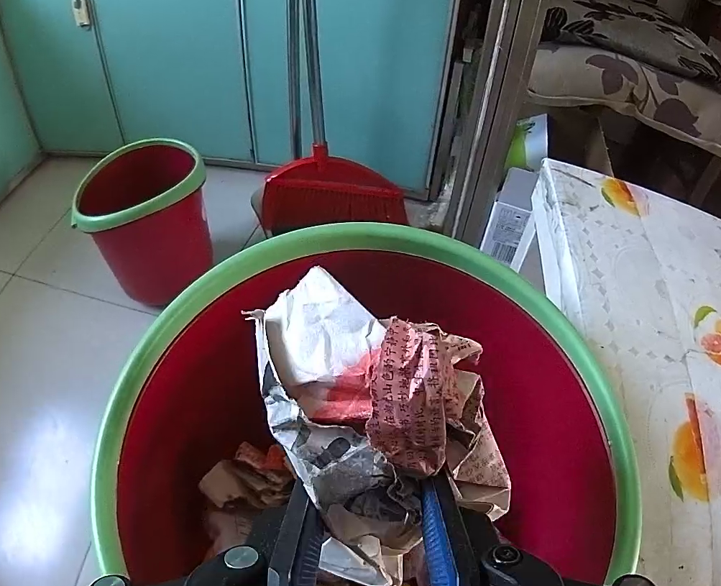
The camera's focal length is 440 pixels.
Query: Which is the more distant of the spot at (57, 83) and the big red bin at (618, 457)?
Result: The spot at (57, 83), it's more distant.
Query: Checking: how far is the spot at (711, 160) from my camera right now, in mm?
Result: That's 748 mm.
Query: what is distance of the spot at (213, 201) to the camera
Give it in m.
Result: It's roughly 0.993 m from the lens.
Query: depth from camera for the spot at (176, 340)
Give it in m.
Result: It's roughly 0.194 m from the lens.
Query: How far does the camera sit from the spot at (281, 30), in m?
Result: Maybe 0.763 m.
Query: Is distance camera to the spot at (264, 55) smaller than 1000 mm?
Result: Yep
